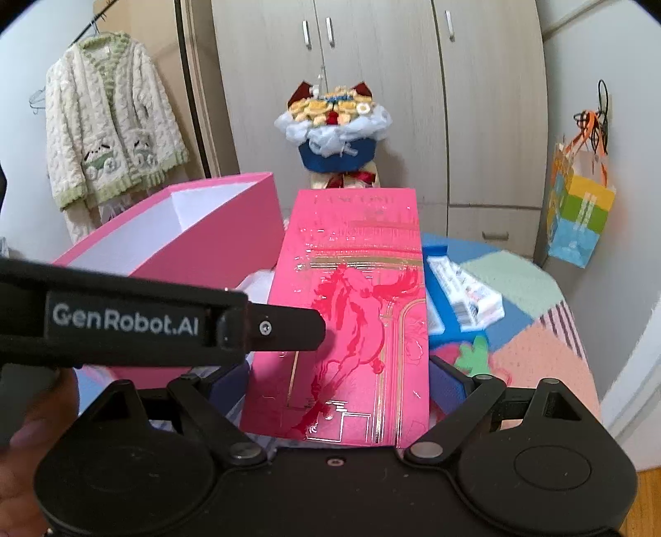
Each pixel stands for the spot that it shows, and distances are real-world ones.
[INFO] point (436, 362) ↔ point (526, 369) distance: 15 centimeters
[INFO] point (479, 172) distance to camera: 84 centimeters
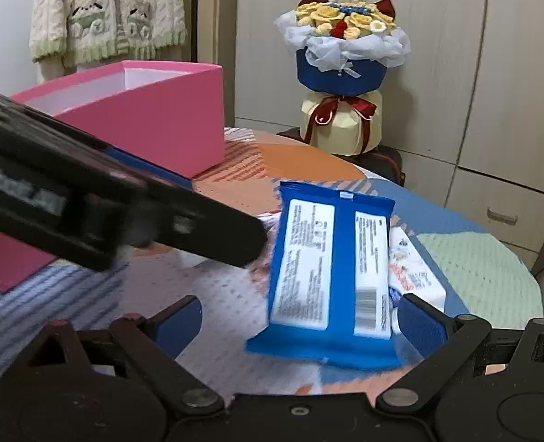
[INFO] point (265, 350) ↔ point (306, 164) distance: 29 centimeters
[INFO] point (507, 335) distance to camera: 8 centimeters
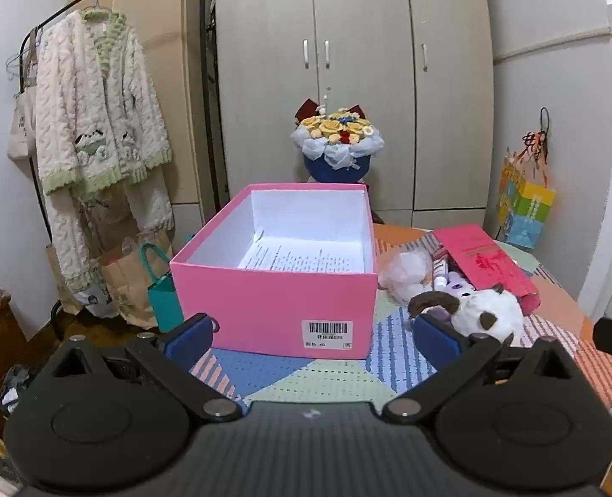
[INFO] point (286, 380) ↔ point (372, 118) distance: 98 centimeters
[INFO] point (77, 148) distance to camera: 73 centimeters
